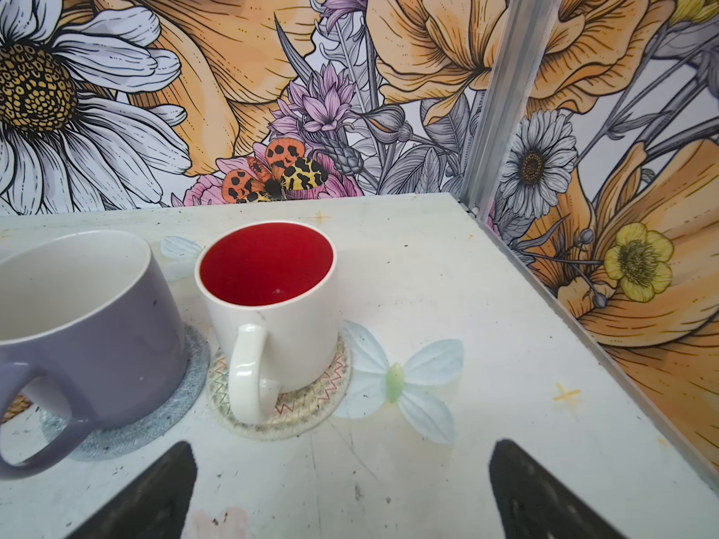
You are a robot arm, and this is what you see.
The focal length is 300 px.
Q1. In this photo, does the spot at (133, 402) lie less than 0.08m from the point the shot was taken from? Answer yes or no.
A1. No

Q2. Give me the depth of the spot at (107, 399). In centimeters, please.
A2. Around 15.6cm.

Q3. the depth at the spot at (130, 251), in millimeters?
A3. 186mm, roughly.

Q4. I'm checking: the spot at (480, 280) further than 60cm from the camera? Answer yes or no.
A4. No

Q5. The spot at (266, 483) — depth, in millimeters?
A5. The depth is 166mm.

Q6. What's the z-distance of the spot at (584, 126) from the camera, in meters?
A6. 0.333m from the camera.

